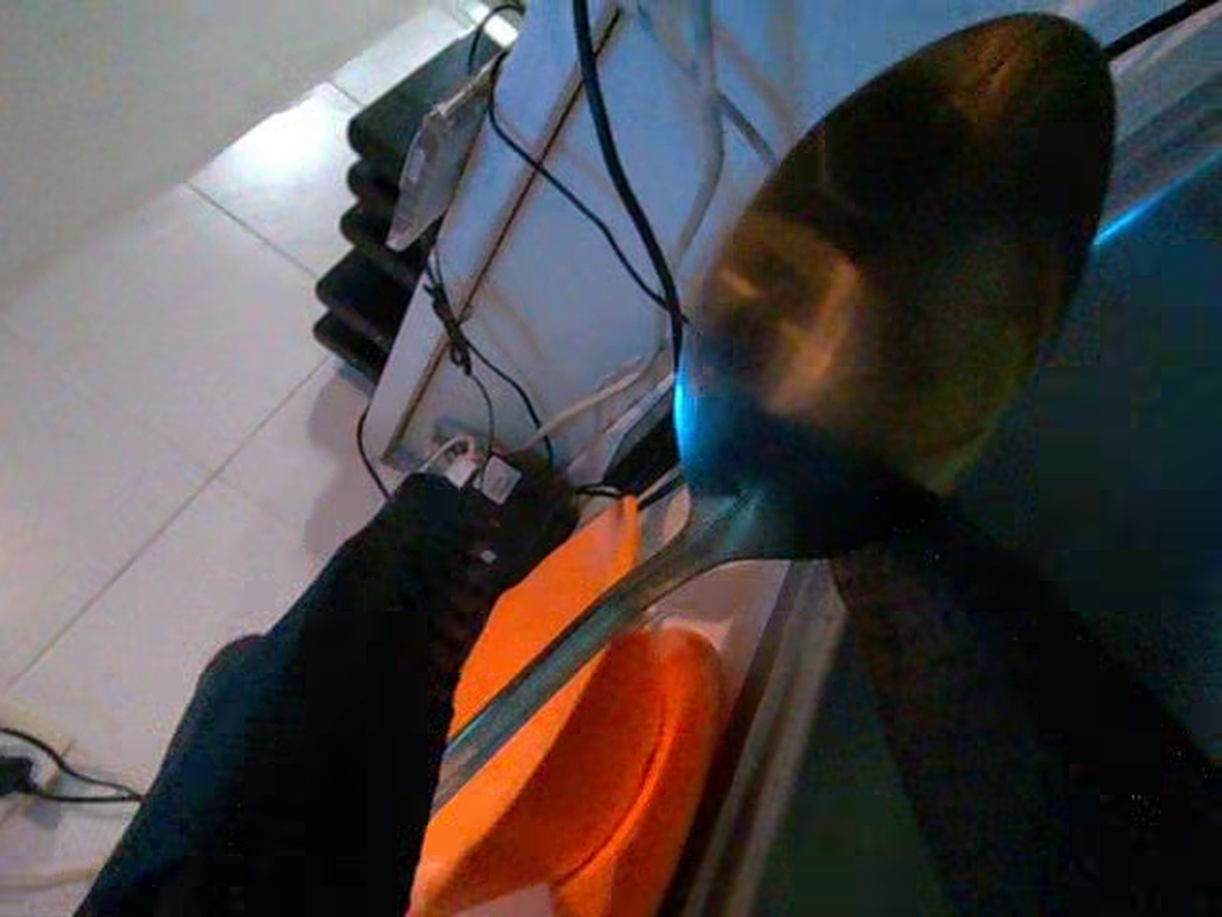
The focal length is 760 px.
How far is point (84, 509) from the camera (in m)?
0.767
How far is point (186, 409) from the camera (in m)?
0.837
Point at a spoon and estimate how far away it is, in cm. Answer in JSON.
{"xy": [919, 199], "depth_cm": 8.4}
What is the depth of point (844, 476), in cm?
8.6
